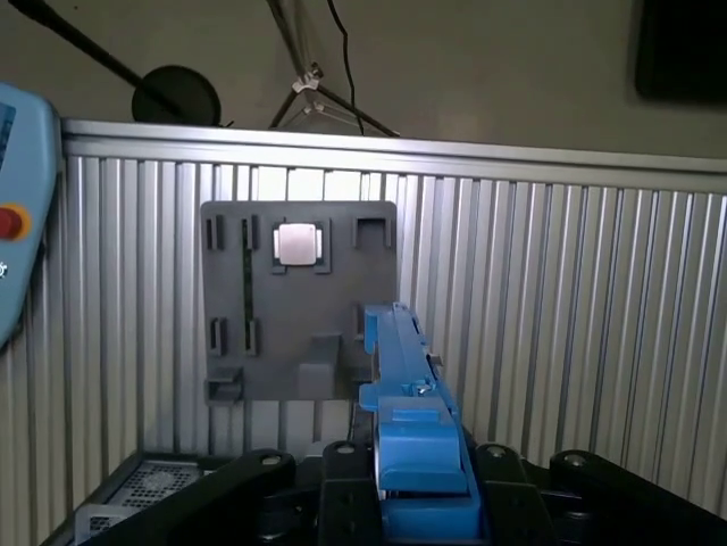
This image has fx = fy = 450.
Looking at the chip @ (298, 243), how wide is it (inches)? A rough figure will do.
2 inches
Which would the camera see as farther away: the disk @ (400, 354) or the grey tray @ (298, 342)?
the grey tray
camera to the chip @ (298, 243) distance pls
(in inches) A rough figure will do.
18 inches
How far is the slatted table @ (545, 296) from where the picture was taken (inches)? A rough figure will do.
20 inches
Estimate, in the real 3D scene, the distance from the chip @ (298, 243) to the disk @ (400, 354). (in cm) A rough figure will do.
30 centimeters
